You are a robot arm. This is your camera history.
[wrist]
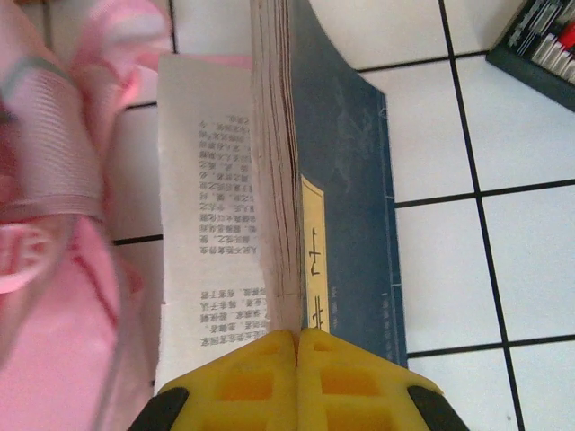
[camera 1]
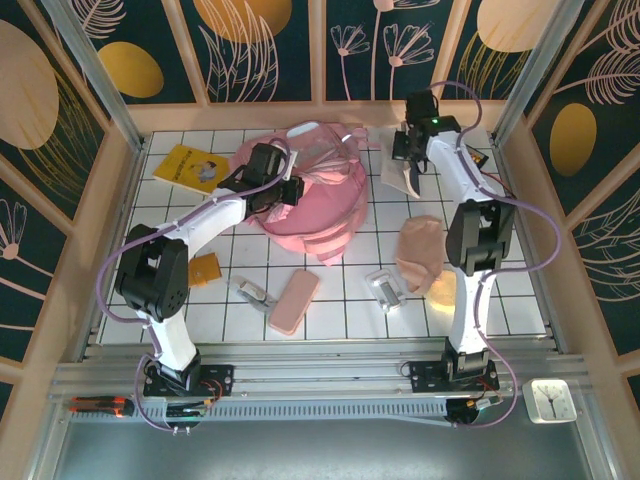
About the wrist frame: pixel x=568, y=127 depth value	240 mm.
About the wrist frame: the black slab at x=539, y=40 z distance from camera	231 mm.
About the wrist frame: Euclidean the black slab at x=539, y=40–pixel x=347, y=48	125 mm.
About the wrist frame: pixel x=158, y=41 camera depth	268 mm.
